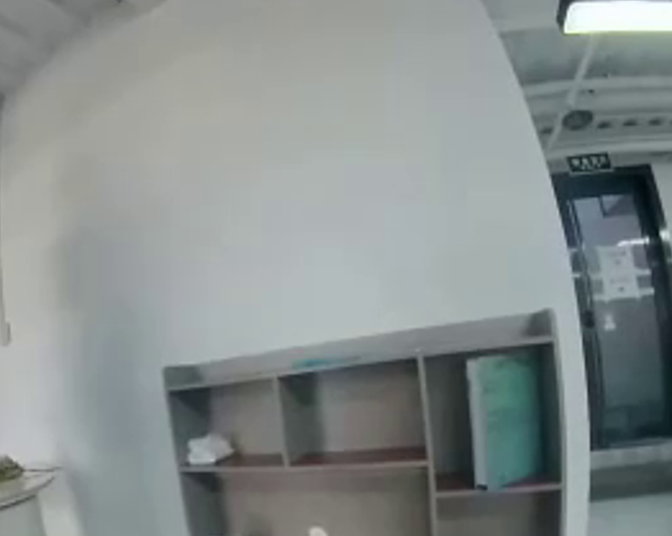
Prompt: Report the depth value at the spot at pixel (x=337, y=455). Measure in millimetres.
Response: 832 millimetres

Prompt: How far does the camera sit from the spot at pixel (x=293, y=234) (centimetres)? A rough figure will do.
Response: 100 centimetres

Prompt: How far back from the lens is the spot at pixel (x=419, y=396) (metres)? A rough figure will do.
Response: 0.85 metres

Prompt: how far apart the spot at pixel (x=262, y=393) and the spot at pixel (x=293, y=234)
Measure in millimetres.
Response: 414 millimetres

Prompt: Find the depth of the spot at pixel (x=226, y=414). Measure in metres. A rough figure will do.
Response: 0.96 metres

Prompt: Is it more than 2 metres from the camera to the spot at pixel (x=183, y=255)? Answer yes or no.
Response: no

